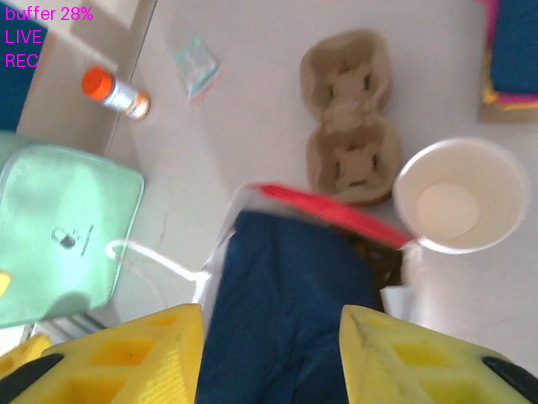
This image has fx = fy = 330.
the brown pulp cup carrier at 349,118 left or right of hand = right
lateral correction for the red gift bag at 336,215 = right
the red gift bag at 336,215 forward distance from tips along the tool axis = 100 millimetres
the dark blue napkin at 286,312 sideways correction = 13 millimetres right
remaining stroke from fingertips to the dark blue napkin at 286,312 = 133 millimetres
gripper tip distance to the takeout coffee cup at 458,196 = 318 millimetres
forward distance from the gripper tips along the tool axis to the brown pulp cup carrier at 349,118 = 323 millimetres
